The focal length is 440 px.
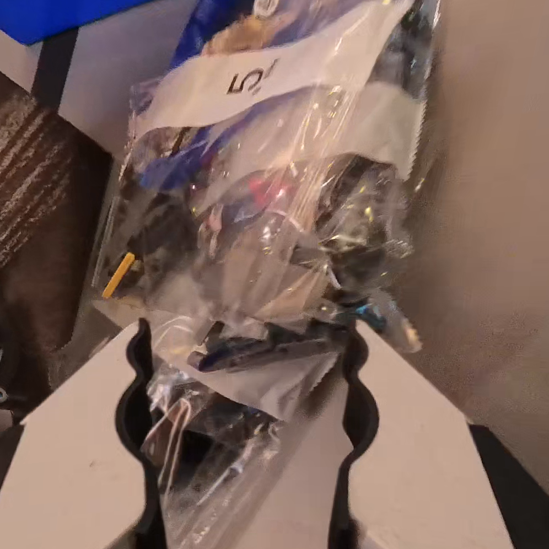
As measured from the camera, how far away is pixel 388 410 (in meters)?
0.092

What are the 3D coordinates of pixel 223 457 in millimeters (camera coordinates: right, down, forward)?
(-26, 96, 213)

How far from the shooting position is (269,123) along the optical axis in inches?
8.07

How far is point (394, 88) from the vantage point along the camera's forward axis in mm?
214

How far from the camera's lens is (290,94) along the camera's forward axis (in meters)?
0.197

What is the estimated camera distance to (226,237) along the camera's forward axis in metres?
0.197

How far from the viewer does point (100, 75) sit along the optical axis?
1.237ft

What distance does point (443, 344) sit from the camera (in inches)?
7.72

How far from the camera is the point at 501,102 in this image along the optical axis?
0.736 ft

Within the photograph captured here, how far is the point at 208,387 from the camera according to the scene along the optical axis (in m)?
0.192
